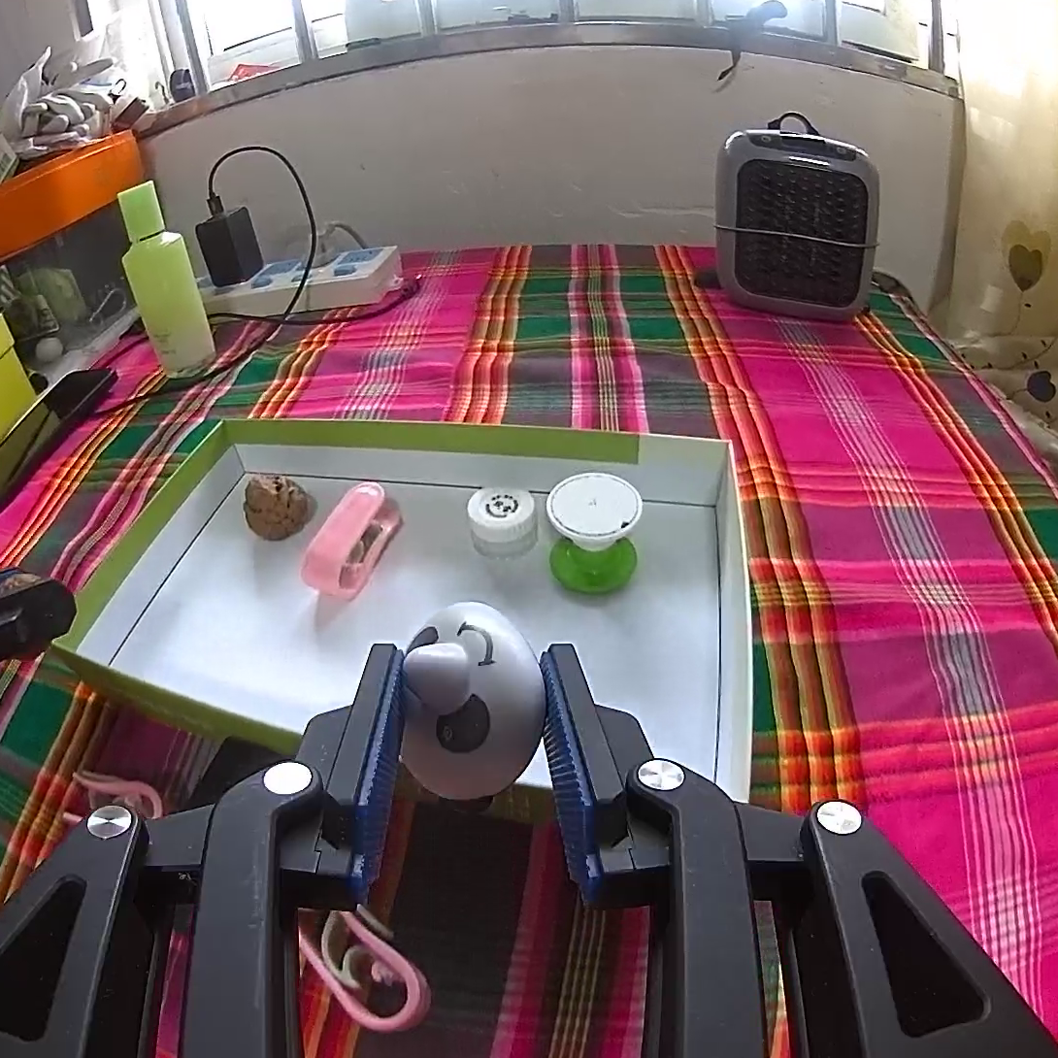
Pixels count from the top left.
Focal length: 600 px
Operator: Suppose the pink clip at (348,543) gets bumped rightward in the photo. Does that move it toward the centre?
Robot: yes
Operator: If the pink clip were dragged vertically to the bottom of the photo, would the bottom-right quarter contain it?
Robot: no
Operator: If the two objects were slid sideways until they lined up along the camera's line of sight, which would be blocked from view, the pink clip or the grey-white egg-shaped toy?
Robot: the pink clip
